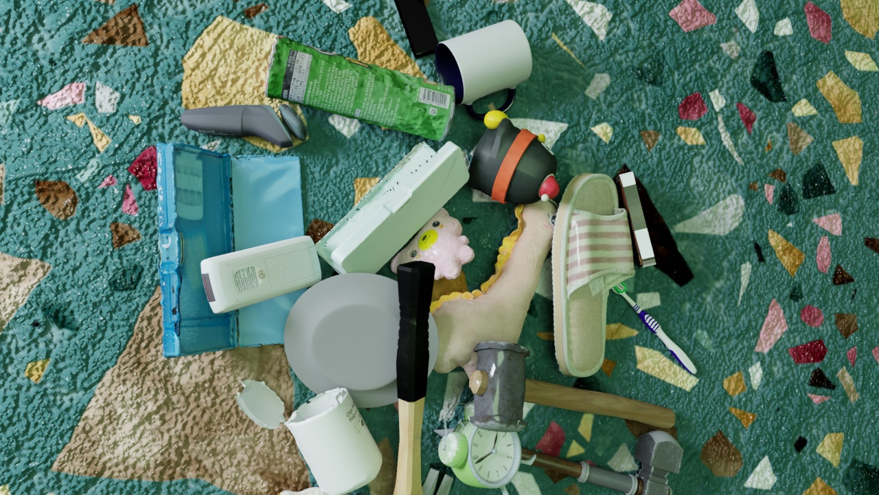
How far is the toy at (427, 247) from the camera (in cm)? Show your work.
Opposite edges: (448, 212), (391, 271)
Actual span across the view ≈ 9.9 cm
Span in the image = sqrt((448 - 391)^2 + (271 - 212)^2) = 82 px
Focal length ≈ 630 px
Distance = focal length * actual span / span in the image = 630 * 9.9 / 82 = 76.1 cm
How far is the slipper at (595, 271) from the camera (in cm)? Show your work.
Opposite edges: (585, 173), (591, 375)
Actual span across the view ≈ 25.7 cm
Span in the image = sqrt((591 - 585)^2 + (375 - 173)^2) = 202 px
Distance = focal length * actual span / span in the image = 630 * 25.7 / 202 = 80.2 cm
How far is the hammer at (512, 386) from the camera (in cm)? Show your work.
Opposite edges: (470, 418), (674, 418)
Actual span across the view ≈ 24.9 cm
Span in the image = 674 - 470 = 204 px
Distance = focal length * actual span / span in the image = 630 * 24.9 / 204 = 76.9 cm
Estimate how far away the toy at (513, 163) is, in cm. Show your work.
Opposite edges: (502, 112), (502, 203)
Actual span across the view ≈ 11.3 cm
Span in the image = 203 - 112 = 91 px
Distance = focal length * actual span / span in the image = 630 * 11.3 / 91 = 78.2 cm
